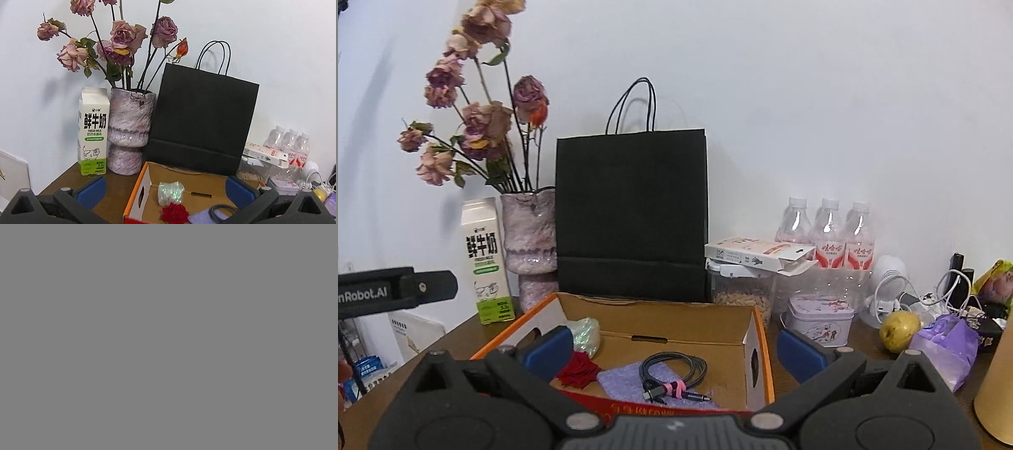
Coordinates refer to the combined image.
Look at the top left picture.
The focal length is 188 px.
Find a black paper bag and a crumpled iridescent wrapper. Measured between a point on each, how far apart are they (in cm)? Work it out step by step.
Black paper bag: pixel (205, 125), depth ≈ 47.7 cm
Crumpled iridescent wrapper: pixel (170, 192), depth ≈ 39.7 cm
Difference across the image ≈ 17.5 cm
Depth difference = 47.7 - 39.7 = 8.0 cm
Total distance = √(difference across the image² + depth difference²) = √(17.5² + 8.0²) = 19.2 cm
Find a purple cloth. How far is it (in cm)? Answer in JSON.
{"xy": [201, 219], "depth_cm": 37.8}
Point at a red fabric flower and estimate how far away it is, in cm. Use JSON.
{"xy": [174, 214], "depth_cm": 36.1}
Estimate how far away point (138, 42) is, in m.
0.366
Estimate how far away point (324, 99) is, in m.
0.524
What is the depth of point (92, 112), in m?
0.439
